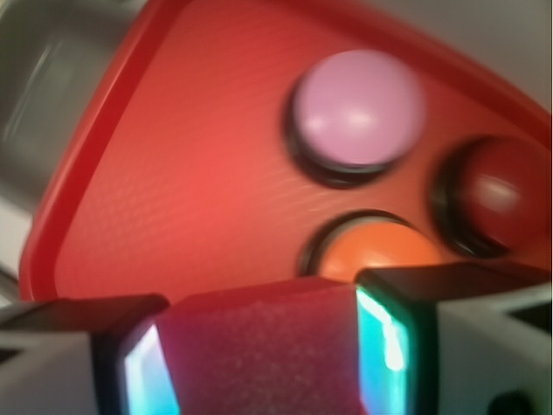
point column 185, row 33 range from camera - 21 cm
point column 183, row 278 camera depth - 20 cm
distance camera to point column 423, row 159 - 20 cm
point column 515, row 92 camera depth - 19 cm
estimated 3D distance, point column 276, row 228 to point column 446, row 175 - 12 cm
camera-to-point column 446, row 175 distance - 19 cm
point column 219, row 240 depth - 20 cm
